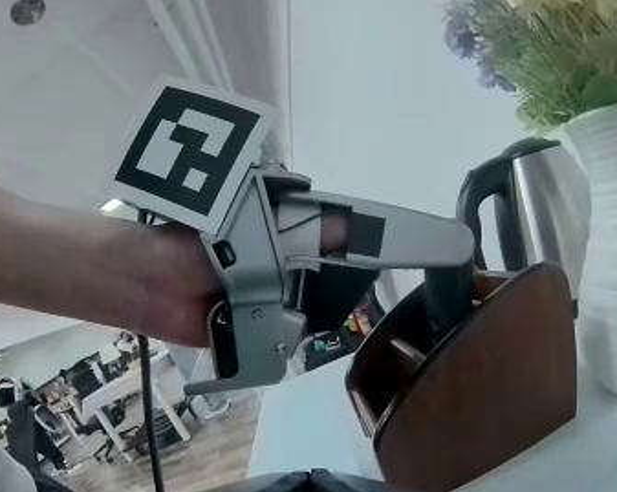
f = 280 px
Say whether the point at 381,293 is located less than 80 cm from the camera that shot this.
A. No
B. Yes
A
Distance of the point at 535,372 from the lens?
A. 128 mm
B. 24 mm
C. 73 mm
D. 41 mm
A
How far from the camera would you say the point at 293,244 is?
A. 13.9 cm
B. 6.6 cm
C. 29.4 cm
A
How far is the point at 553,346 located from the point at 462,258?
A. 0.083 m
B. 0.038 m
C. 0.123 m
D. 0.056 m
A
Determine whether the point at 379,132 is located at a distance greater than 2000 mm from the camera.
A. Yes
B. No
B
